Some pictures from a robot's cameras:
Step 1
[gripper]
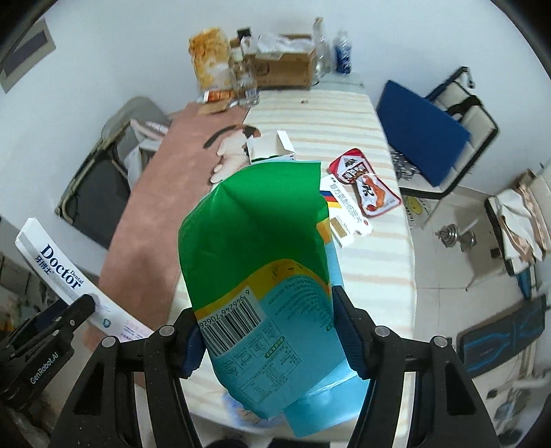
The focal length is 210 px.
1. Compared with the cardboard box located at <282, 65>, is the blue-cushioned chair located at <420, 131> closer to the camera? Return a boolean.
False
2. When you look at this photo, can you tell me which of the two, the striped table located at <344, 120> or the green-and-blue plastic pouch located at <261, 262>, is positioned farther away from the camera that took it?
The striped table.
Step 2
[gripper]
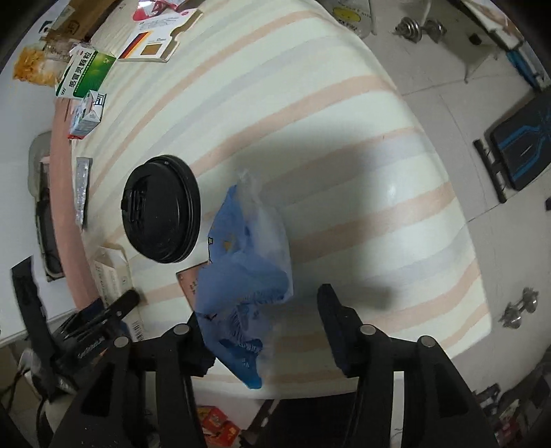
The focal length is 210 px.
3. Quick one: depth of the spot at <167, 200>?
143 mm.
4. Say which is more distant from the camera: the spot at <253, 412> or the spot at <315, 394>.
The spot at <253, 412>.
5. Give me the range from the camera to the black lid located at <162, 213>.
147 mm.
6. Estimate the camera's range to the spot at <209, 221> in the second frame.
150 mm.
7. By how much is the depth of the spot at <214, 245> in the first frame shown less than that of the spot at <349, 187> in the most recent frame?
26 mm.
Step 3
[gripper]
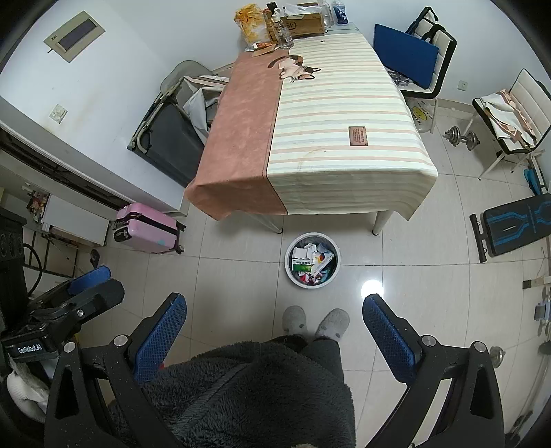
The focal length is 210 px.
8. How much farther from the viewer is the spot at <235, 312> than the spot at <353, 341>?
254 mm.
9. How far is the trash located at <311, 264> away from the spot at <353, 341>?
499 mm.
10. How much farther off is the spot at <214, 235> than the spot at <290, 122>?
845 mm.
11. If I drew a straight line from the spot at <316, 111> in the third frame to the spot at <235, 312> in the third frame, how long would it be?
1143 mm.
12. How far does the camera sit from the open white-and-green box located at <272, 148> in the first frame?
391 mm.
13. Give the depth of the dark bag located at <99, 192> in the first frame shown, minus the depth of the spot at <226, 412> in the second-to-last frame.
-443 mm.
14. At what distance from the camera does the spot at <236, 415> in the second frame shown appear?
1259 mm.
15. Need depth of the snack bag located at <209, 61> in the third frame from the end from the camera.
583 mm.
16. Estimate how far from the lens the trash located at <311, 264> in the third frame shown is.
966 mm.
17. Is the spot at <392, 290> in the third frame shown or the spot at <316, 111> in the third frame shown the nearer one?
The spot at <316, 111> in the third frame shown.
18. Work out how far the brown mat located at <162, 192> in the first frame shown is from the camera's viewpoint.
489 mm.
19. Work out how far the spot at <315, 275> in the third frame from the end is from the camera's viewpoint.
93 mm.
